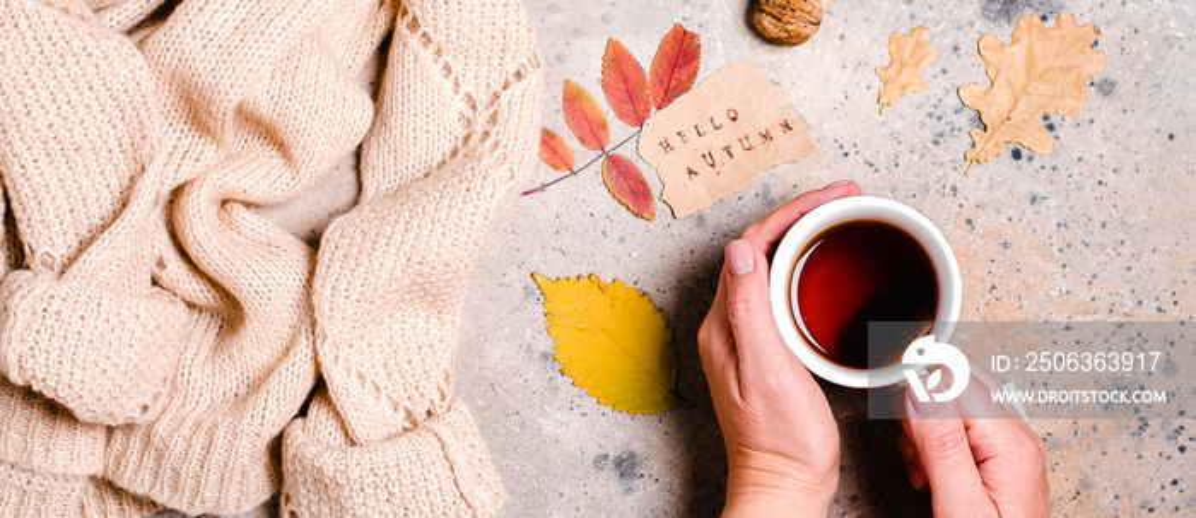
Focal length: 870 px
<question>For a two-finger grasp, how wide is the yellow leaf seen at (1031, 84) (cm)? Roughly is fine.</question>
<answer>6 centimetres.</answer>
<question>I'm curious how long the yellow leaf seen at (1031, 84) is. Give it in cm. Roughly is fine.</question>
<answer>9 centimetres.</answer>
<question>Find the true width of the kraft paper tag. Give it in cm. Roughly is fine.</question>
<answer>7 centimetres.</answer>
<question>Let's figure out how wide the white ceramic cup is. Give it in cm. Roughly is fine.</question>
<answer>8 centimetres.</answer>
